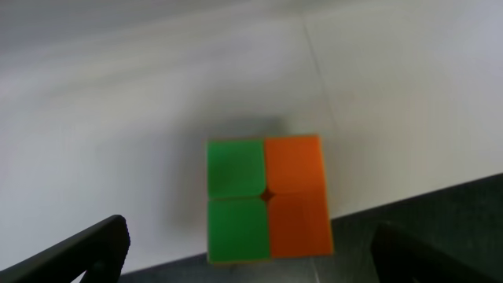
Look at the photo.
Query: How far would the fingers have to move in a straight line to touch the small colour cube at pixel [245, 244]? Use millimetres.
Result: Around 16 mm.
